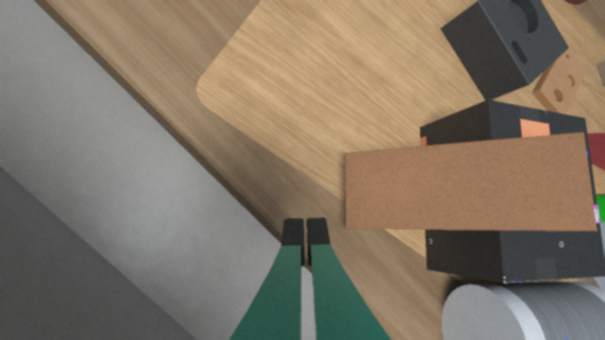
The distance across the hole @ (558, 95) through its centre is 1.3 centimeters.
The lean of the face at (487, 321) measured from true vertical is 0°.
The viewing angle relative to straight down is 23°.
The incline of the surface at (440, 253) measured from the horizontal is 90°.
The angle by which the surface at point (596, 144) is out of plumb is 0°.
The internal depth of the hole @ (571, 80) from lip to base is 0.3 centimeters.
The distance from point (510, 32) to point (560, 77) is 10.9 centimeters.
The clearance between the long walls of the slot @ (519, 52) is 0.8 centimeters.
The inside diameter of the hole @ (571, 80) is 1.2 centimeters.
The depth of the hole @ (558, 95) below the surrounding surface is 0.6 centimeters.
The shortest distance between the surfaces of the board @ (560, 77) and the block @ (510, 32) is 1.9 centimeters.
